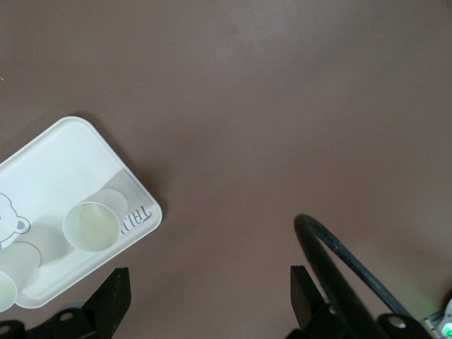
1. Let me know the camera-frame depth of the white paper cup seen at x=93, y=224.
About 42.6cm
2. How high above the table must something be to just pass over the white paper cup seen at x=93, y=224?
About 7.6cm
